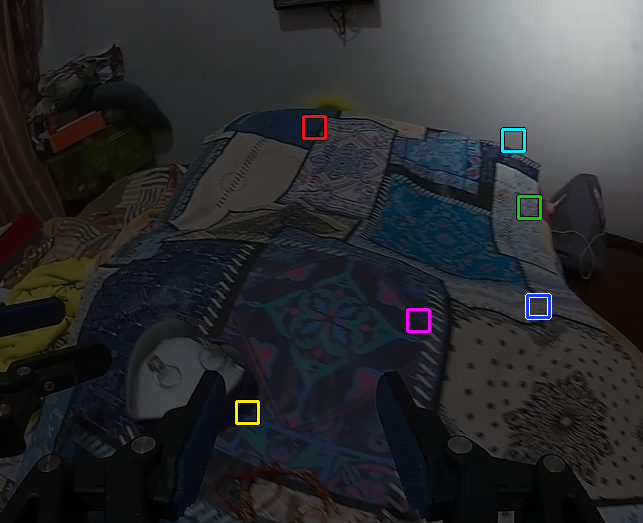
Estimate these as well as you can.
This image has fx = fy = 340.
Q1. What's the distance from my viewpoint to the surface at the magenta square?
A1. 28.3 cm

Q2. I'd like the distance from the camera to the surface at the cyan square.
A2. 123.6 cm

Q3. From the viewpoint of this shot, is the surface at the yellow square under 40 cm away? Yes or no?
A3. yes

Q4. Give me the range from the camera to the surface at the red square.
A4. 74.0 cm

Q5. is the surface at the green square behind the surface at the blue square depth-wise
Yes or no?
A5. yes

